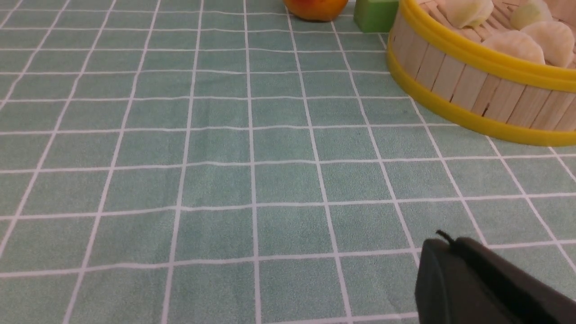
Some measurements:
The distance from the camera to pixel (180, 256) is 23cm.
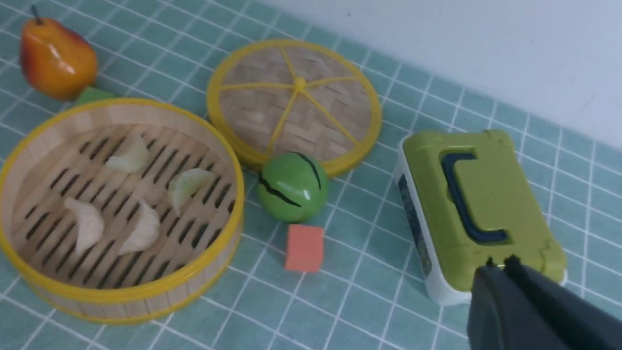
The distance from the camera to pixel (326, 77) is 64cm.
